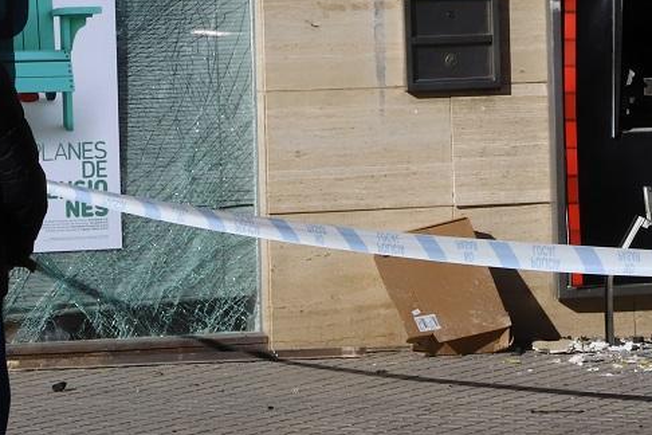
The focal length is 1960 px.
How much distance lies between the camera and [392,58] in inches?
394

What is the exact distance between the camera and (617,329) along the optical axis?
33.5 ft

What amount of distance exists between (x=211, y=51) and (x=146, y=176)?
2.35ft

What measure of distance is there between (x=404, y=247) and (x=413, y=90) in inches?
92.6

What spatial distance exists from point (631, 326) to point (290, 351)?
70.3 inches

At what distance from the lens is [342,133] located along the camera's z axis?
9984mm

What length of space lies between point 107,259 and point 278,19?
1.49 meters

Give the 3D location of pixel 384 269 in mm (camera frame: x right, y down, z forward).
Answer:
(296, 260, 9947)

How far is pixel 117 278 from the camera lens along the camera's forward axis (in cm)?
1004

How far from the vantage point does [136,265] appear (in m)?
10.1

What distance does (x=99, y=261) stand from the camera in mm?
10012

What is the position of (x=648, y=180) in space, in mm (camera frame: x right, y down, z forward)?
(1697, -192, 10260)

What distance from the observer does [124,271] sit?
10.0m

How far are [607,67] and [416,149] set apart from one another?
111 centimetres

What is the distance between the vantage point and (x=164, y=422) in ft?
27.8

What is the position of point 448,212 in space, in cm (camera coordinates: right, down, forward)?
(63, -2, 1009)

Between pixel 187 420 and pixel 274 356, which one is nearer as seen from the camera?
pixel 187 420

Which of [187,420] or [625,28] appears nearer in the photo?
[187,420]

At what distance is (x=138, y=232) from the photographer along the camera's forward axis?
1006cm

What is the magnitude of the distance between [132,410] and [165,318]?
137 centimetres
